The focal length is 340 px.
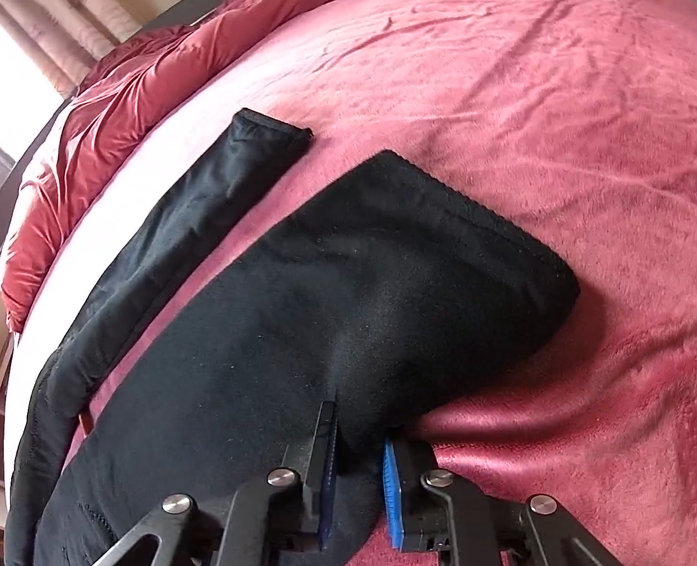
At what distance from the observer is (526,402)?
0.105m

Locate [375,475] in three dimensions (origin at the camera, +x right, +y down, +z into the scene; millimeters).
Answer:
(9, 68, 108)

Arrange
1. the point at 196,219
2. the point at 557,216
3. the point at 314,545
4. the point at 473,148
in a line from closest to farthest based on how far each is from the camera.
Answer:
the point at 314,545 → the point at 557,216 → the point at 473,148 → the point at 196,219

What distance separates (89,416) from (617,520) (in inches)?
13.50

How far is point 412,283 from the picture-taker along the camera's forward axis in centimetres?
13.8

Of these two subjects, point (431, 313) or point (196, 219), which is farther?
point (196, 219)

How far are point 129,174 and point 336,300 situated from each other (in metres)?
0.710

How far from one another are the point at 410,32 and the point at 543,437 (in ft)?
1.433

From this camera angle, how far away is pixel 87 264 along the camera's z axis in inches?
17.43

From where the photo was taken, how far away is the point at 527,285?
0.120m

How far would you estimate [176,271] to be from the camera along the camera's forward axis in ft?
0.743

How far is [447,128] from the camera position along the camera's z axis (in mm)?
204

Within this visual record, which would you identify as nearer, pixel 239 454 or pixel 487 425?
pixel 487 425

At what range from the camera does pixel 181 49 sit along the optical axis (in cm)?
77.9

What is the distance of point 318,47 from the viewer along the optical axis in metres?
0.449

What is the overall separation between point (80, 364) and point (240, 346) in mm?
174

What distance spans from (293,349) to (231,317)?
0.142ft

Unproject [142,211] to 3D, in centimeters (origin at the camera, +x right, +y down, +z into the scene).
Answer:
(-27.6, -10.3, 39.8)

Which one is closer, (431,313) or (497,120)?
(431,313)

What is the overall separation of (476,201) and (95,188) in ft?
3.286

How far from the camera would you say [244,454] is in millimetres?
128

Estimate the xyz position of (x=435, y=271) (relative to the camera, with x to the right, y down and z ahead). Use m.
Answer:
(0.035, -0.005, 0.138)

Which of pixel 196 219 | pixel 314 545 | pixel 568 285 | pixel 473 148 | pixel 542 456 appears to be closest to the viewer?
pixel 314 545
